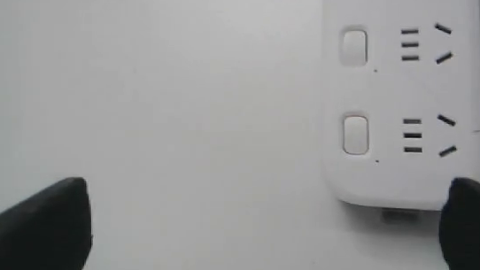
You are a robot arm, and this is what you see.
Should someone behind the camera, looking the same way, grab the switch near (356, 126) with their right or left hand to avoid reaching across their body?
Right
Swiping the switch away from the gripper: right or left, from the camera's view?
Right
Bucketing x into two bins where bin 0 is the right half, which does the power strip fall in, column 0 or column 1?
Column 0
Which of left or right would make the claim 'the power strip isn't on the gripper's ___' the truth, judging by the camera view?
Left
